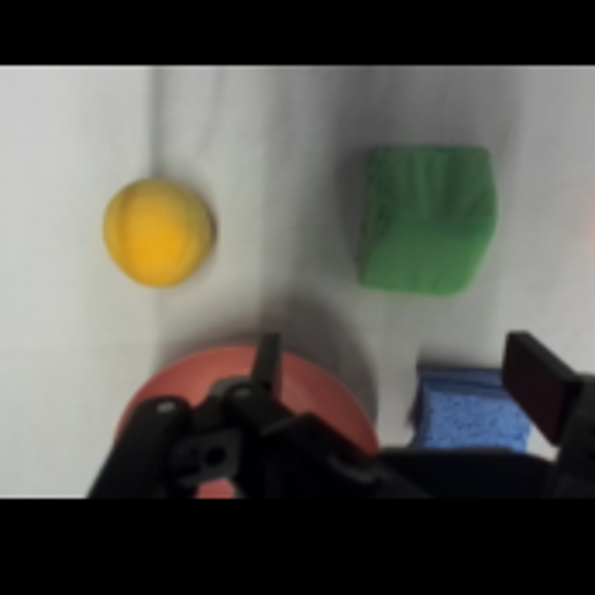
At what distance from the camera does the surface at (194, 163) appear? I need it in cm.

About 29.3 cm

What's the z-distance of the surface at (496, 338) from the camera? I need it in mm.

About 306 mm

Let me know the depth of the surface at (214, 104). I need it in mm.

About 283 mm

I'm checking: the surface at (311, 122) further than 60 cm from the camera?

No

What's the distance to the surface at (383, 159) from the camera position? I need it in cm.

About 26.2 cm

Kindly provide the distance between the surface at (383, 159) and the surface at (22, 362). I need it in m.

About 0.310 m

